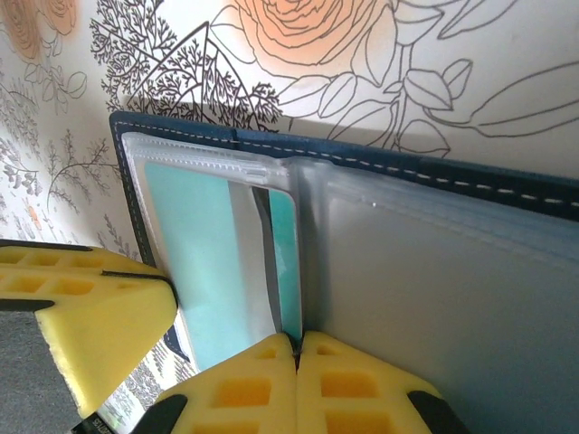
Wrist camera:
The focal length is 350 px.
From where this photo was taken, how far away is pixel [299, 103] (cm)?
That's 7.5 cm.
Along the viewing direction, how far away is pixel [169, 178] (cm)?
The camera is 9.6 cm from pixel [169, 178].
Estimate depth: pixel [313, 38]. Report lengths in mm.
Roughly 68 mm.
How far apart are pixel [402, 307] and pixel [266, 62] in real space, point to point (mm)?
Roughly 59 mm.
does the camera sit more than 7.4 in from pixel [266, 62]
No.
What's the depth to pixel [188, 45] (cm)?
About 9.0 cm from the camera.
